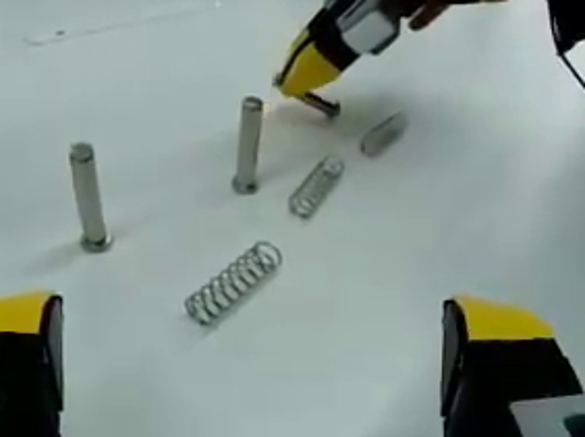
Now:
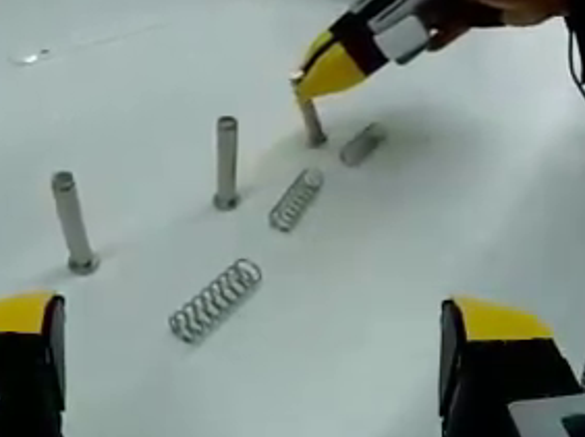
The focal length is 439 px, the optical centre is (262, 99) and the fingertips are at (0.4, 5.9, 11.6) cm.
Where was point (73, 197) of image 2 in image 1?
[91, 170]
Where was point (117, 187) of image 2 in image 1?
[134, 164]
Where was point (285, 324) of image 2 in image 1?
[303, 310]
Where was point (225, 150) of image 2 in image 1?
[248, 131]
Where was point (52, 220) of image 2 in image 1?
[68, 194]
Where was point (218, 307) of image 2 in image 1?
[237, 290]
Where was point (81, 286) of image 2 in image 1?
[93, 265]
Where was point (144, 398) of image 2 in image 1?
[155, 382]
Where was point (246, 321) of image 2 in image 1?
[262, 307]
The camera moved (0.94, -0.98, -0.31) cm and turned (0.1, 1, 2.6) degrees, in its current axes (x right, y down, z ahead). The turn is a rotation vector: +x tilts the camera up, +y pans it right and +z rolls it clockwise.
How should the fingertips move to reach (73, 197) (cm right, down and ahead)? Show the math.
Same point in image 1: (91, 170)
Lens distortion: too large to triangulate
Depth by eye ≈ 18.9 cm
Right of the camera ≈ -8.8 cm
Down from the camera ≈ 4.6 cm
From the fingertips = (right, down, depth) - fingertips = (-8.8, 4.6, 18.9) - (0.4, 5.9, 11.6) = (-9.2, -1.3, 7.3) cm
Would the fingertips close on that exact spot? no
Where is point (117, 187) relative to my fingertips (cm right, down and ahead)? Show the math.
Same point in image 1: (134, 164)
Lens distortion: too large to triangulate
Depth by eye ≈ 27.7 cm
Right of the camera ≈ -9.7 cm
Down from the camera ≈ 5.9 cm
From the fingertips = (right, down, depth) - fingertips = (-9.7, 5.9, 27.7) - (0.4, 5.9, 11.6) = (-10.1, 0.0, 16.1) cm
Would the fingertips close on that exact spot? no
